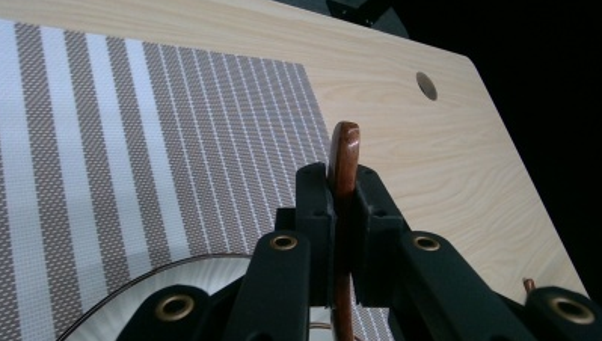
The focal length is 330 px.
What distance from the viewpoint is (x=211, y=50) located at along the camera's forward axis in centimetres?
26.7

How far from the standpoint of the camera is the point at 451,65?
1.907 ft

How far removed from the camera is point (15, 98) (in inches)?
6.90

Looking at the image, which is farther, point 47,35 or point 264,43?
point 264,43

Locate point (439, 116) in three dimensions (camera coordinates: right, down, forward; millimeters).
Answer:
(203, -78, 474)

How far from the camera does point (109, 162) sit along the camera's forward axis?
19.1 cm

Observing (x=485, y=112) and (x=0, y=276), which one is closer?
(x=0, y=276)

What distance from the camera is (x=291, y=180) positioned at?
0.874 ft

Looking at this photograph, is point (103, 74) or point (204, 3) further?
point (204, 3)

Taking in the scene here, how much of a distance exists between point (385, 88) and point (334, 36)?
9.1cm

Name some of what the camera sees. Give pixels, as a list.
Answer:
- spoon handle [344,163]

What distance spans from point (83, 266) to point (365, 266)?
0.155 m

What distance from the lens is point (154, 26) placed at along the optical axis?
244 millimetres

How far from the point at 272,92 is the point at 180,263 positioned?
6.92 inches

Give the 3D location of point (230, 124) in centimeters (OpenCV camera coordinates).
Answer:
(-5.4, -3.5, 25.0)

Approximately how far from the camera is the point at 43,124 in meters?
0.178

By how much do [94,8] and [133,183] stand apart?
0.417 feet

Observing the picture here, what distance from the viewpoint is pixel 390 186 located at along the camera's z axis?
34.1cm
